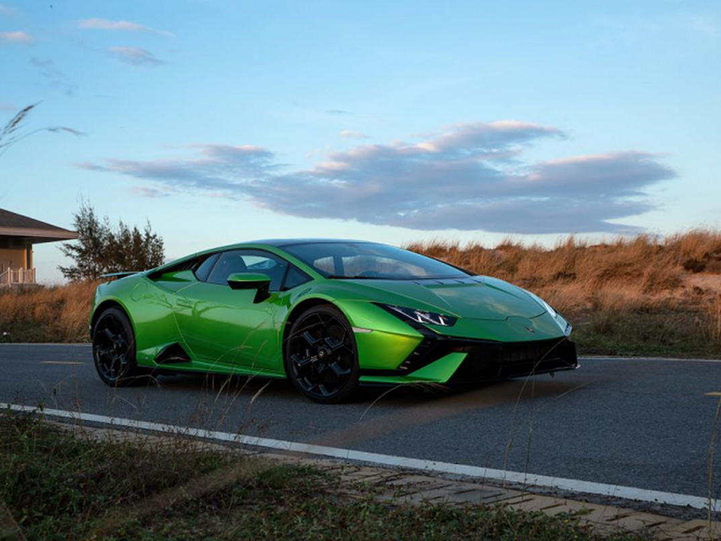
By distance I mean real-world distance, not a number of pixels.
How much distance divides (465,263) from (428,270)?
50.4ft

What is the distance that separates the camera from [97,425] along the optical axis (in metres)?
6.35

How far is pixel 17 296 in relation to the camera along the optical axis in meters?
24.3

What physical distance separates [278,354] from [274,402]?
1.29 ft

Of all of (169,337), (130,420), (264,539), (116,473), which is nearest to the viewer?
(264,539)

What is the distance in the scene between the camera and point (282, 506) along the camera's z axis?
3672 millimetres

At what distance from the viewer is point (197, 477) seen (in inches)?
157

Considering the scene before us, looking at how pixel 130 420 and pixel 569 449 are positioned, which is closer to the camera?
pixel 569 449

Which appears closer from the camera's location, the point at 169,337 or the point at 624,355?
the point at 169,337

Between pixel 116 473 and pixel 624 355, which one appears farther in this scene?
pixel 624 355

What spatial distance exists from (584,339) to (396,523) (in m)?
8.44

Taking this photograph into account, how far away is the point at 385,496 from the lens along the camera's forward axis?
3.84 meters

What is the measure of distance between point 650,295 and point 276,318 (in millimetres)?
12543

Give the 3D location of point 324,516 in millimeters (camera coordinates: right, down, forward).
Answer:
(-137, 921, 3480)

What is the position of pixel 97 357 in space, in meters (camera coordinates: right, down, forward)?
(-2.57, 0.85, 9.10)

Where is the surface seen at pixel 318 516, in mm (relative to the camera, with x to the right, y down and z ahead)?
(-158, 927, 3501)

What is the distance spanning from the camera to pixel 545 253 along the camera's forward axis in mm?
23463

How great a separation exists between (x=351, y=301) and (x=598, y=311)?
8202 millimetres

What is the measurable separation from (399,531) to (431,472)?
4.64 feet

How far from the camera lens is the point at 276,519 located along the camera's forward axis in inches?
137

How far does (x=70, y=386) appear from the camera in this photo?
8852 millimetres

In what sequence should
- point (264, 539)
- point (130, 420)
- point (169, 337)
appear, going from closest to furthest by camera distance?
point (264, 539) < point (130, 420) < point (169, 337)

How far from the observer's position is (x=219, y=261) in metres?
8.47
